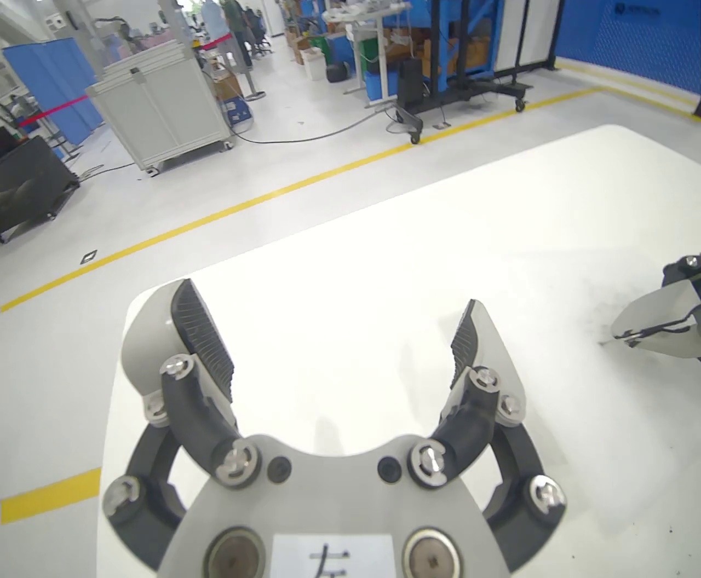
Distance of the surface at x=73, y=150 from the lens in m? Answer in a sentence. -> The surface at x=73, y=150 appears at a camera distance of 4.58 m.
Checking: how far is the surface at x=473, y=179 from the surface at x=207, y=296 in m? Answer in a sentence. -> The Euclidean distance from the surface at x=473, y=179 to the surface at x=207, y=296 measures 0.48 m.
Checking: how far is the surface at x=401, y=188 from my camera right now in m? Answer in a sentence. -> The surface at x=401, y=188 appears at a camera distance of 1.65 m.
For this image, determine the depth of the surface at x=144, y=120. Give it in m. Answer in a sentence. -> The camera sees the surface at x=144, y=120 at a depth of 2.30 m.
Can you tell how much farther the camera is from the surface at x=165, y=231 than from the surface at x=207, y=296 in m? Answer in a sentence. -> From the camera, the surface at x=165, y=231 is more distant than the surface at x=207, y=296 by 1.51 m.
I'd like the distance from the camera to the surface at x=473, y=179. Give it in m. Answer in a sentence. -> From the viewpoint of this photo, the surface at x=473, y=179 is 0.45 m away.
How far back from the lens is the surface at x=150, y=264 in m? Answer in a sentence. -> The range from the camera to the surface at x=150, y=264 is 1.69 m.
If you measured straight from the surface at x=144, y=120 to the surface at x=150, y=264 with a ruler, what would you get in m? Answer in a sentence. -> The straight-line distance between the surface at x=144, y=120 and the surface at x=150, y=264 is 1.63 m.
